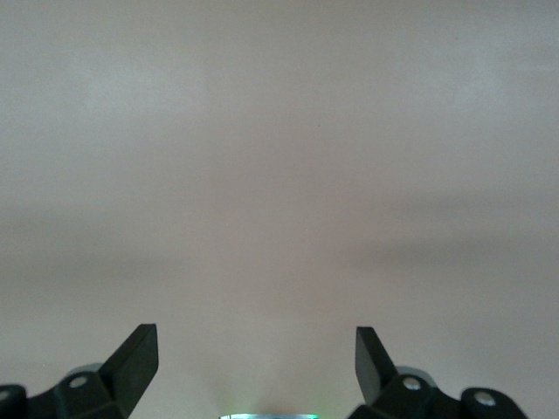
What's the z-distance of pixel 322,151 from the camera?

53.5 centimetres

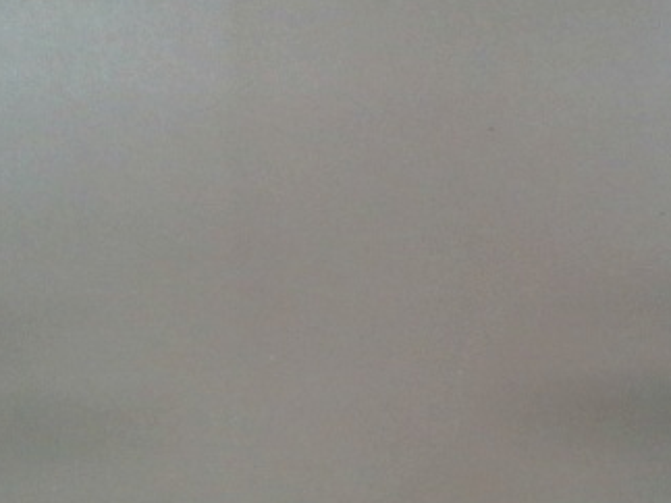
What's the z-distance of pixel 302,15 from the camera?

53.2 centimetres

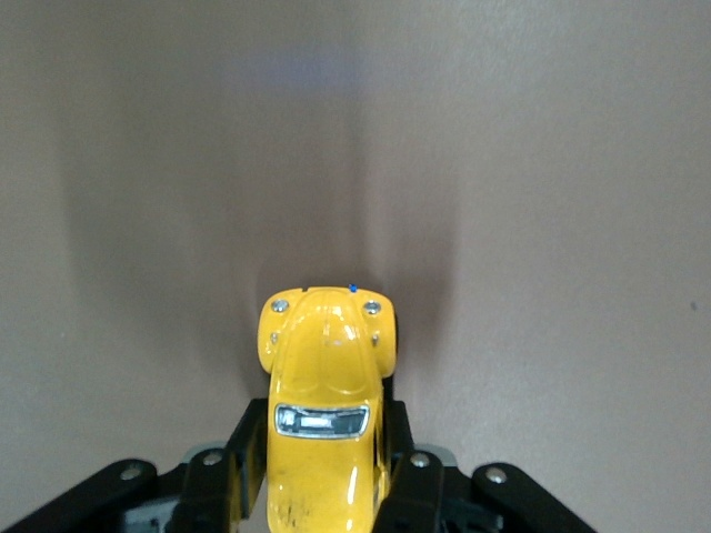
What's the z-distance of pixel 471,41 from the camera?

13.5 centimetres

